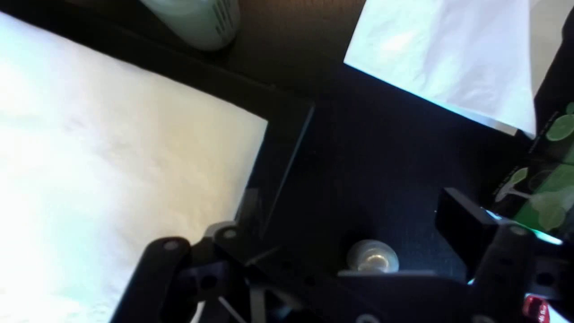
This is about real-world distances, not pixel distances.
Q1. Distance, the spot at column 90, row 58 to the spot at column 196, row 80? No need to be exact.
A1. 7 cm.

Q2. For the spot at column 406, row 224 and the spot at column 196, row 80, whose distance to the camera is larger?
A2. The spot at column 406, row 224.

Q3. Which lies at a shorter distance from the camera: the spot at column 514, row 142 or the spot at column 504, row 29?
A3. The spot at column 504, row 29.

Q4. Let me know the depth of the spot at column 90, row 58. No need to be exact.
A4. 16 cm.

